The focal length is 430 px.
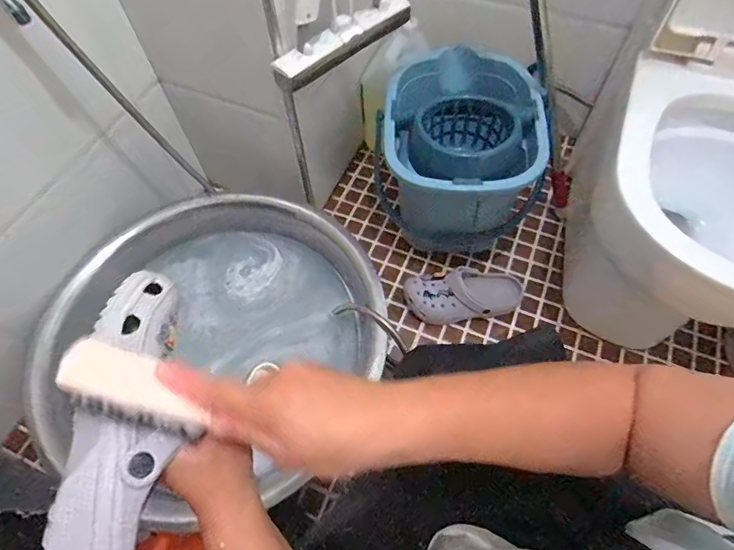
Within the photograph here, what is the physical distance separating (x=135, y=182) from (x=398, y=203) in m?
0.580

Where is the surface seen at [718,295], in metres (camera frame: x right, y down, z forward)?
(0.447, 0.026, 0.553)

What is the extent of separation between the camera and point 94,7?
28.05 inches

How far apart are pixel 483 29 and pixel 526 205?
1.431ft

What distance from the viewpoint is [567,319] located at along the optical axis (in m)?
0.934

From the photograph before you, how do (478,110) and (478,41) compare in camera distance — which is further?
(478,41)

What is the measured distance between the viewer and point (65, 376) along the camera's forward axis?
25.8cm

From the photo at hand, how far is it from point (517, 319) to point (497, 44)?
663 mm

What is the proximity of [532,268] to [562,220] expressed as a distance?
17.4 cm

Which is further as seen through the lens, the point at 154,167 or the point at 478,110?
the point at 154,167

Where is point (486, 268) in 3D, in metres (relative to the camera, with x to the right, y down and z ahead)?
(0.275, -0.014, 0.995)

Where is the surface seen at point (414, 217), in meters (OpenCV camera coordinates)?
(0.113, -0.138, 1.041)

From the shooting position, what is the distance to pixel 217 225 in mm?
925

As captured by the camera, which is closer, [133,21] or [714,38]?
[714,38]

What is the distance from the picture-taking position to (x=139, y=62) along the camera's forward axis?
31.60 inches

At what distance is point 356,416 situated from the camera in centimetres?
27.8

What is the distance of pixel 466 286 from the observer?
893 mm

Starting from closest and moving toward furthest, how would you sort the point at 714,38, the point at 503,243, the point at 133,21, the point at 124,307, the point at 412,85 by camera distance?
the point at 124,307 → the point at 714,38 → the point at 133,21 → the point at 412,85 → the point at 503,243

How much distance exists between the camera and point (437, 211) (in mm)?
1028

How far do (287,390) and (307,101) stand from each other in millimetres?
903

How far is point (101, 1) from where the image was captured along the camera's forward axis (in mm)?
713

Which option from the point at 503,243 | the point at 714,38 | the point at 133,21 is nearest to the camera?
the point at 714,38

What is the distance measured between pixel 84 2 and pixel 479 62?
71.6 cm
